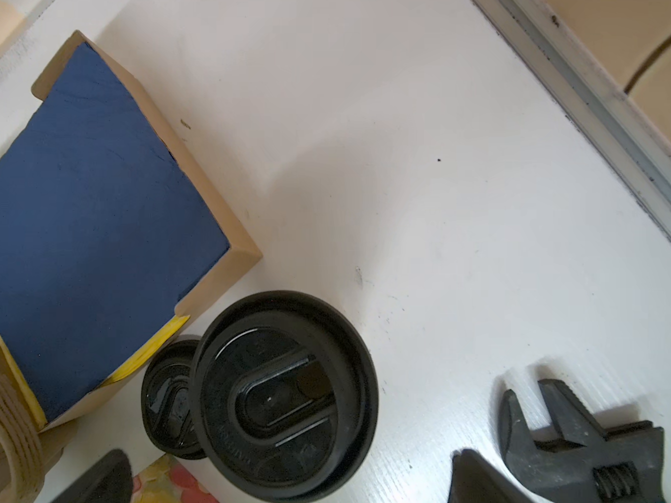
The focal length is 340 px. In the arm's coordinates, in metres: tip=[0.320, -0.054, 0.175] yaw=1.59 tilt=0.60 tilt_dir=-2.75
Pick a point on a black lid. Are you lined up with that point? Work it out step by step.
Black lid: pixel (285, 380)
Going straight down, the gripper lands at: (313, 420)
Gap right in the picture ~ -0.012 m
Gap up in the picture ~ 0.014 m
Picture right, in the arm's axes = (cos(yaw), sin(yaw)) = (cos(1.59), sin(1.59)) = (-0.019, 1.000)
Picture up, in the arm's axes = (-sin(yaw), cos(yaw)) = (-1.000, -0.019)
Move = gap right * picture right + gap up * picture up = -0.012 * (-0.019, 1.000) + 0.014 * (-1.000, -0.019) = (-0.014, -0.012) m
Goal = tip + move = (0.320, -0.054) + (-0.014, -0.012) = (0.306, -0.066) m
Distance to move = sqrt((-0.014)**2 + (-0.012)**2) = 0.018 m
Lined up (within 0.02 m)? 0.018 < 0.02, so yes
